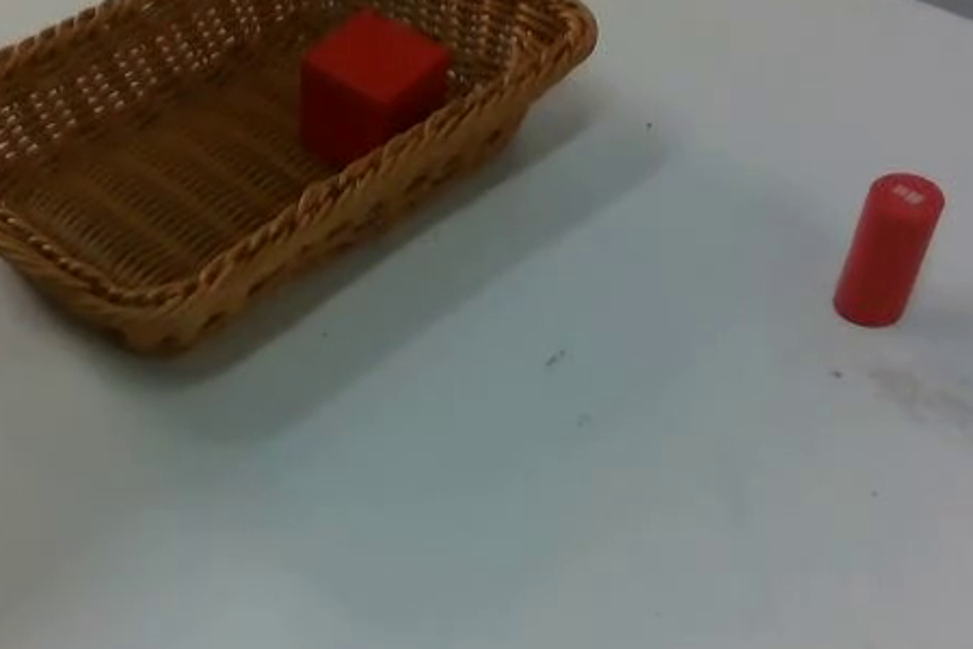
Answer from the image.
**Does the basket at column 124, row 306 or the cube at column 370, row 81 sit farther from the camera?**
the cube

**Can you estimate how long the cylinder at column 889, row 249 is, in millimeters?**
approx. 64 millimetres

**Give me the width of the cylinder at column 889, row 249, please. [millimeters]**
approx. 29 millimetres

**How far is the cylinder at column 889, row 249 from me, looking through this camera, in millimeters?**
approx. 531 millimetres

